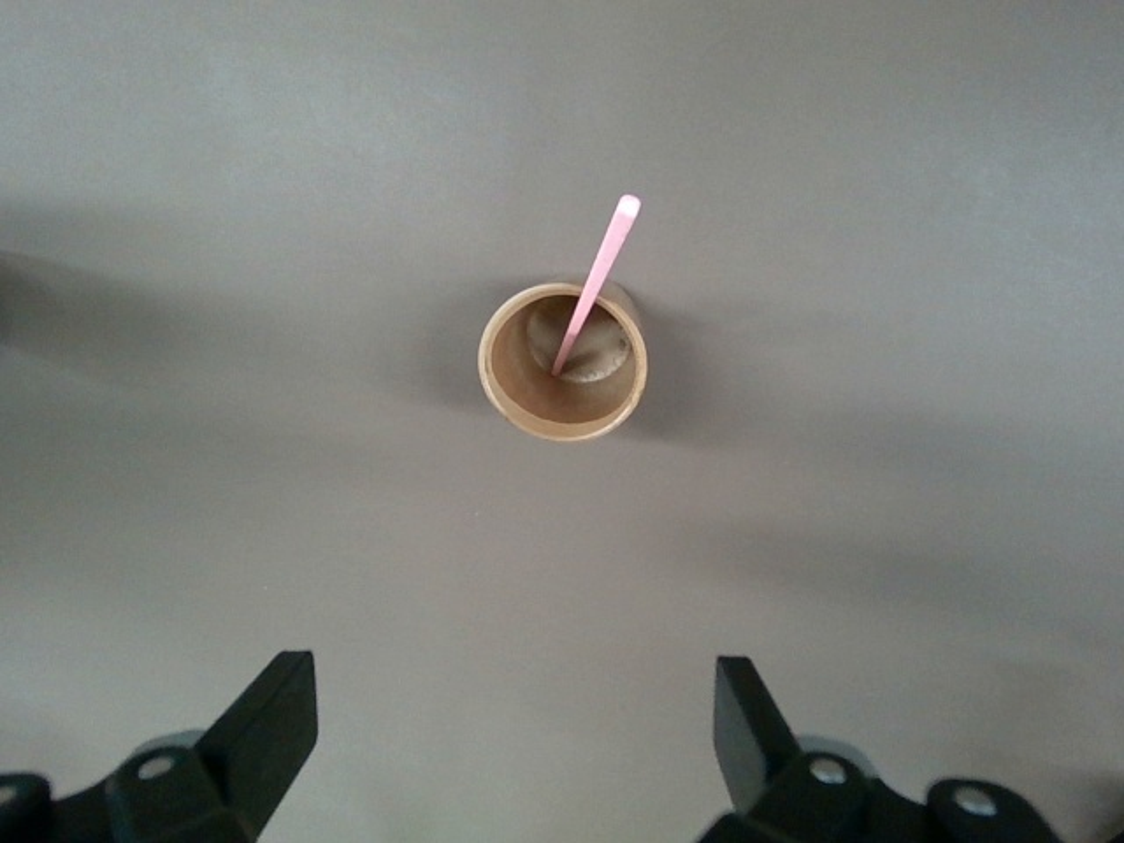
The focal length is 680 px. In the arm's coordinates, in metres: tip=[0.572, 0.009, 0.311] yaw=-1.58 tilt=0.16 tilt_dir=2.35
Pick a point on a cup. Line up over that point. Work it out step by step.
Cup: pixel (580, 404)
Where the gripper would land: (596, 407)
Offset right in the picture ≈ -0.005 m
Offset up in the picture ≈ 0.015 m
Picture right, in the arm's axes = (cos(yaw), sin(yaw)) = (cos(-1.58), sin(-1.58)) = (-0.009, -1.000)
Picture up, in the arm's axes = (-sin(yaw), cos(yaw)) = (1.000, -0.009)
Move = offset right × picture right + offset up × picture up = -0.005 × (-0.009, -1.000) + 0.015 × (1.000, -0.009) = (0.015, 0.005) m
Target = tip + move = (0.572, 0.009) + (0.015, 0.005) = (0.587, 0.014) m
Distance to move = √(0.015² + 0.005²) = 0.016 m
Lined up before the move (within 0.02 m)? 0.016 < 0.02, so yes
